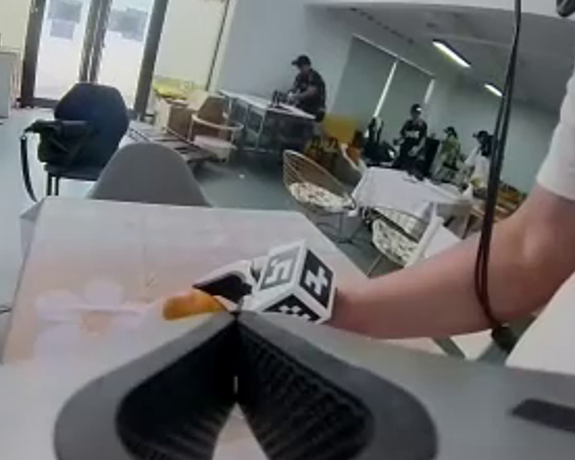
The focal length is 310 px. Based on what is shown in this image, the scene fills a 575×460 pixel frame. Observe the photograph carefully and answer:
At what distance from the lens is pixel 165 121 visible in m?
3.469

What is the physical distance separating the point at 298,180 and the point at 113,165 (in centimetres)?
132.2

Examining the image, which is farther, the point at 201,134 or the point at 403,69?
the point at 403,69

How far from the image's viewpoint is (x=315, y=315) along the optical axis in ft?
1.110

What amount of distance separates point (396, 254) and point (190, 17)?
4039 millimetres

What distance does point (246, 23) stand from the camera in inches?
147.20

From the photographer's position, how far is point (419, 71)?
5.551 metres

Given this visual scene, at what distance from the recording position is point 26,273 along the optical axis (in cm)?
40.2

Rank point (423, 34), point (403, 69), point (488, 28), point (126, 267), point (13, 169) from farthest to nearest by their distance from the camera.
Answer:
point (403, 69) → point (423, 34) → point (488, 28) → point (13, 169) → point (126, 267)

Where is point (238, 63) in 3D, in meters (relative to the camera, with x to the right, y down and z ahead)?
(-0.658, -2.367, 4.018)

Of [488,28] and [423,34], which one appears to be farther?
[423,34]

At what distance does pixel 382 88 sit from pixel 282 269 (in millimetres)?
6259

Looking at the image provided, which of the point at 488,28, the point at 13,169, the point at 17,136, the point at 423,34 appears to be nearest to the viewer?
the point at 13,169

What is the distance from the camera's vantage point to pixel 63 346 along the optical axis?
34.6cm

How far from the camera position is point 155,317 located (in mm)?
450

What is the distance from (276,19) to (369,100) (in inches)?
100.17

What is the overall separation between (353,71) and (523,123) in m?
3.114

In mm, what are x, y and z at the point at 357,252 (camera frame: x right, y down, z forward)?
(552, 188, 2546)

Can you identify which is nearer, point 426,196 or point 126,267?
point 126,267

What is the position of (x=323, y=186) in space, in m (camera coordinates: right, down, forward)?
(0.254, -0.295, 2.161)

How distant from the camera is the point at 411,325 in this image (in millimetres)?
342

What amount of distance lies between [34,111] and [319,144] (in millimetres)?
4653

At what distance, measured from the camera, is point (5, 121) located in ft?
8.234
